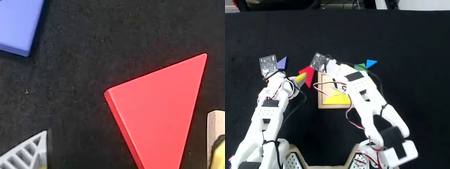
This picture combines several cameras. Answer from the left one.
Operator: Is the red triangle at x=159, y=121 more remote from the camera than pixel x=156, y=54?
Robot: nope
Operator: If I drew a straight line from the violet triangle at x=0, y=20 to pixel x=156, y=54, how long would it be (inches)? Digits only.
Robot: 3.7
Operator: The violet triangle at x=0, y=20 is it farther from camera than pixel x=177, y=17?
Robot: nope
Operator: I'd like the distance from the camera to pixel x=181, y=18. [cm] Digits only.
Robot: 22.5
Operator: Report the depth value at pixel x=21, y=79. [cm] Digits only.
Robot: 17.8
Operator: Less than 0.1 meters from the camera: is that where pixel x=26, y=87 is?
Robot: nope
